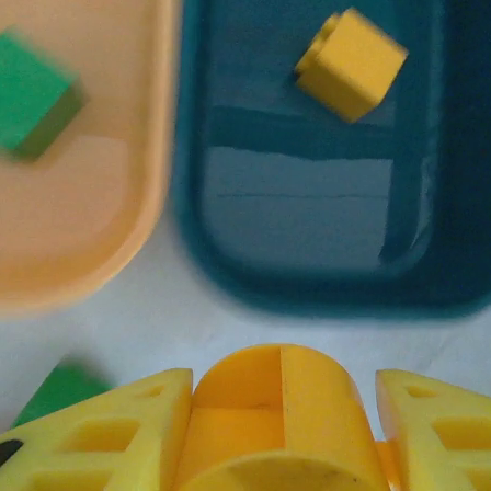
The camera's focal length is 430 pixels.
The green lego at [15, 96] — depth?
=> Looks like 16.9 centimeters.
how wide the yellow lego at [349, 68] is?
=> I'd put it at 4.4 centimeters.
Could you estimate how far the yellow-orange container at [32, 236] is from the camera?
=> Looks like 19.9 centimeters.
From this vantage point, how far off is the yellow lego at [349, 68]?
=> 20.6 centimeters from the camera.
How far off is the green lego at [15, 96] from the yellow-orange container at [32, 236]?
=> approx 6.4 centimeters
